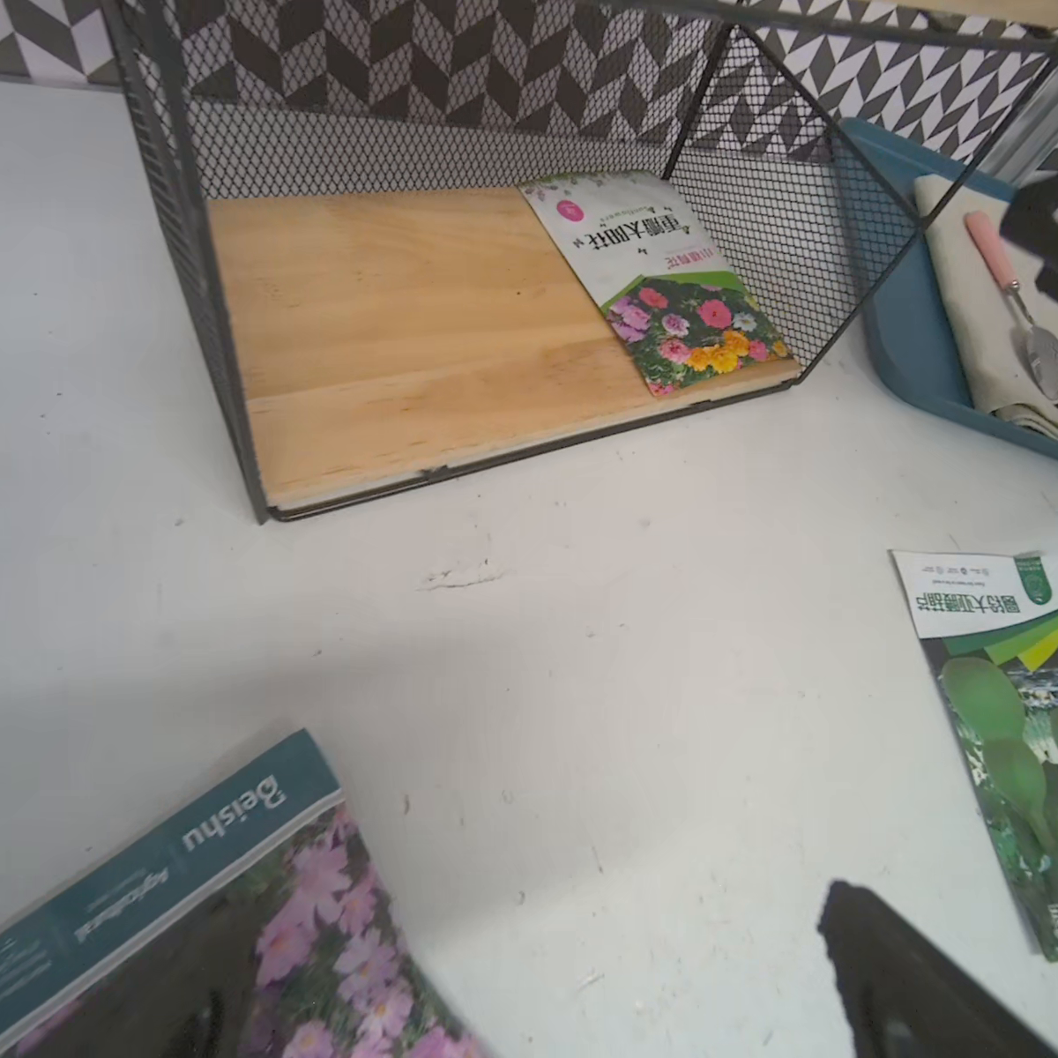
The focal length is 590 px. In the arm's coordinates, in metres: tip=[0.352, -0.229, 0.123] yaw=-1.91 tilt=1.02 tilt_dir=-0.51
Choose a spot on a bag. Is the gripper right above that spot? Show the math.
Bag: pixel (650, 275)
Where the gripper would land: (417, 910)
Error right in the image ≈ 0.110 m
Error up in the image ≈ 0.293 m
Image right, in the arm's axes = (cos(yaw), sin(yaw)) = (cos(-1.91), sin(-1.91)) = (-0.333, -0.943)
Image up, in the arm's axes = (-sin(yaw), cos(yaw)) = (0.943, -0.333)
Move = error right * image right + error up * image up = 0.110 * (-0.333, -0.943) + 0.293 * (0.943, -0.333) = (0.240, -0.201) m
Goal = tip + move = (0.352, -0.229) + (0.240, -0.201) = (0.592, -0.430) m
Length of the move = sqrt(0.240^2 + (-0.201)^2) = 0.313 m
Lined up (within 0.02 m)? 0.313 >= 0.02, so no
